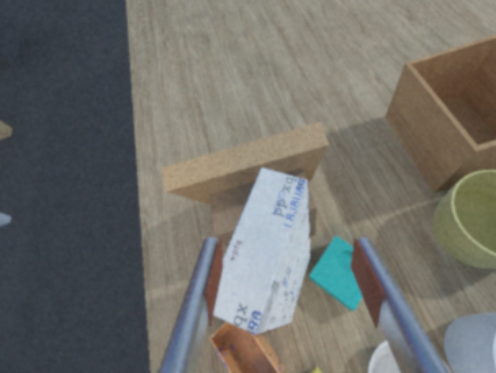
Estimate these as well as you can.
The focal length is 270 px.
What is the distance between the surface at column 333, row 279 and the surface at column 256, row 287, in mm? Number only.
231

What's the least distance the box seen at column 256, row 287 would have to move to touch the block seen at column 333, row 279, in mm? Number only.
8

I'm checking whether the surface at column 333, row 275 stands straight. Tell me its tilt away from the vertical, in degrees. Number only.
89

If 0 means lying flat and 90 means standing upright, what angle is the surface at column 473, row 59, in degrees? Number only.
90

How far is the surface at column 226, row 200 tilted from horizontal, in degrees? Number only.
0

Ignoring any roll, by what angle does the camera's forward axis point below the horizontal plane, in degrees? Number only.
63

